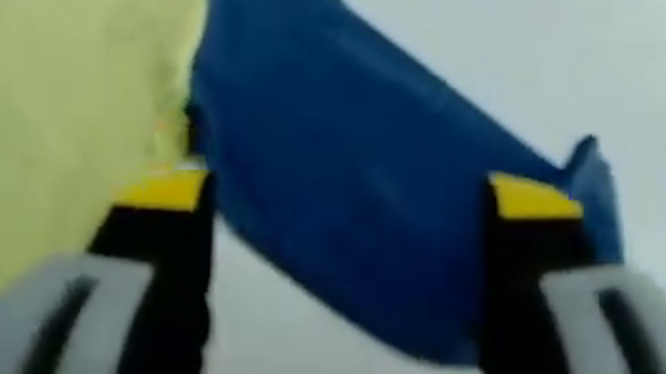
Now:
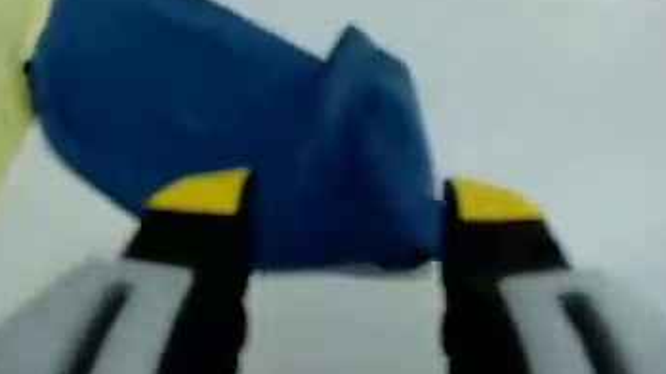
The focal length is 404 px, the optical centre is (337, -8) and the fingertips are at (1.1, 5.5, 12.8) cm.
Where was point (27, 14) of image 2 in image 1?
[176, 19]
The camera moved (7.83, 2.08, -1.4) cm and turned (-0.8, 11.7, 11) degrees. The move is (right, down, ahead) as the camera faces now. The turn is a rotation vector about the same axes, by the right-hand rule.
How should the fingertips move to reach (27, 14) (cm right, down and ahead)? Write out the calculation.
Match in image 1: (176, 19)
Lens distortion: too large to triangulate
Depth by eye: about 21.9 cm
Right of the camera: about -21.5 cm
Down from the camera: about 1.5 cm
From the fingertips = (right, down, depth) - fingertips = (-21.5, 1.5, 21.9) - (1.1, 5.5, 12.8) = (-22.6, -4.0, 9.1) cm
If I closed now, would that point be between the fingertips? no
